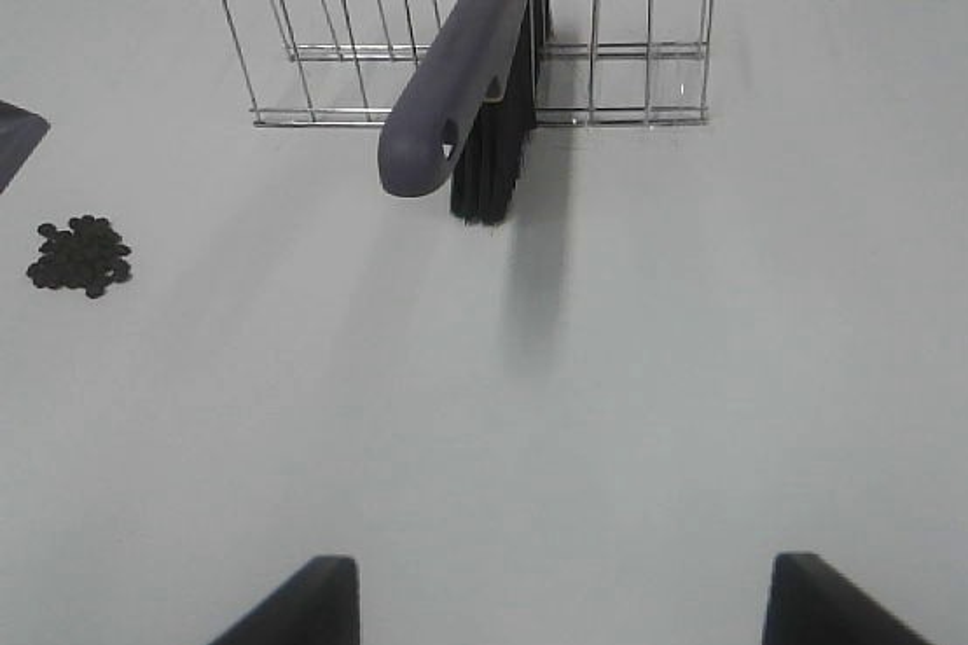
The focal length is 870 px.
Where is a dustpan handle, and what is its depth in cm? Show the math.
Location: (463, 70)
Edge pixels: (416, 72), (478, 109)
Size in the image = sqrt((478 - 416)^2 + (109 - 72)^2) = 72 px
True size ≈ 3.0 cm
Distance from the camera = focal length * true size / size in the image = 870 * 3.0 / 72 = 36.2 cm
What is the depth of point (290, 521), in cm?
39.6
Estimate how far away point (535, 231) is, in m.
0.515
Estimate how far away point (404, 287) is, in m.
0.489
